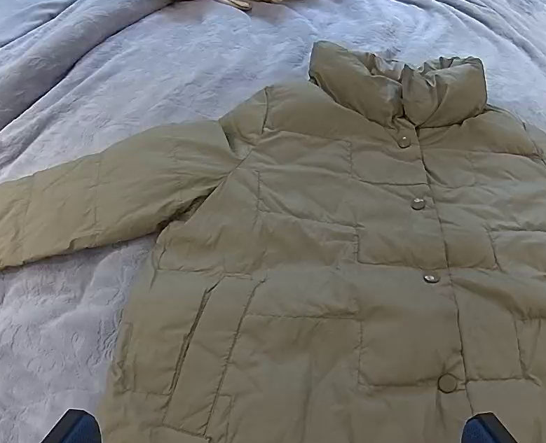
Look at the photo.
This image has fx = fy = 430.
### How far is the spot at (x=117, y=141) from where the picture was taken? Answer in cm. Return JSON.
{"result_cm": 57.6}

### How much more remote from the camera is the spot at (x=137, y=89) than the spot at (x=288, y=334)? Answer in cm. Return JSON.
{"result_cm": 31.4}

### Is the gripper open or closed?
Open

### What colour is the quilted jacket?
Tan or khaki

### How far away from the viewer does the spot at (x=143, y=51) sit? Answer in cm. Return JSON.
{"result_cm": 73.0}

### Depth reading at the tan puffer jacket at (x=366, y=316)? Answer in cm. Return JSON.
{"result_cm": 34.3}

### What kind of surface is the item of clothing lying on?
It is lying on a soft, pale greyish-lavender blanket.

